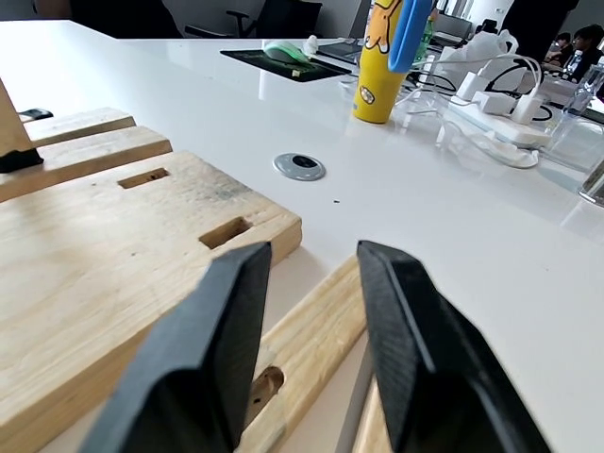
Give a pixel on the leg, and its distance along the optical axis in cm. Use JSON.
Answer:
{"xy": [311, 341], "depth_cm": 14.5}

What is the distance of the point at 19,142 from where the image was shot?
191mm

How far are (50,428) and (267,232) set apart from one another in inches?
5.28

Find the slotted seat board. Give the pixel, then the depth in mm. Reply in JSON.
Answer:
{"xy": [105, 245], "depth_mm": 158}

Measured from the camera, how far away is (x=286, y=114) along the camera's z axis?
442mm

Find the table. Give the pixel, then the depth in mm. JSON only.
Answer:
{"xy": [453, 237], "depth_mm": 267}

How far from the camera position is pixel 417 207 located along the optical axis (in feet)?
0.980

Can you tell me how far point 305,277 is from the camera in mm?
196

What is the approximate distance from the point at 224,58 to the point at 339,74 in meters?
0.291

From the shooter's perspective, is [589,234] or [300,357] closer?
[300,357]

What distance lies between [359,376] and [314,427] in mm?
35

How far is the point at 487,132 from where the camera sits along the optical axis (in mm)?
531

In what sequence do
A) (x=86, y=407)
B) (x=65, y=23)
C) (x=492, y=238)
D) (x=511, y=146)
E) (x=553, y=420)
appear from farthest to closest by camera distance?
1. (x=65, y=23)
2. (x=511, y=146)
3. (x=492, y=238)
4. (x=553, y=420)
5. (x=86, y=407)

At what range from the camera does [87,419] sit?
117mm

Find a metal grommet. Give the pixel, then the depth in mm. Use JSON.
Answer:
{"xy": [299, 165], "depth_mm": 317}

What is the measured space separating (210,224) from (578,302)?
290mm

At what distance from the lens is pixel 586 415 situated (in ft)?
0.511

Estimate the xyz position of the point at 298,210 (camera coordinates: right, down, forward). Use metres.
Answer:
(-0.006, -0.027, 0.256)

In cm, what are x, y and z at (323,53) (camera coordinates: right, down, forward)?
(5.4, -59.2, 90.4)

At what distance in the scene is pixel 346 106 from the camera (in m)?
0.543

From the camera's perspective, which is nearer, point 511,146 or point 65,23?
point 511,146
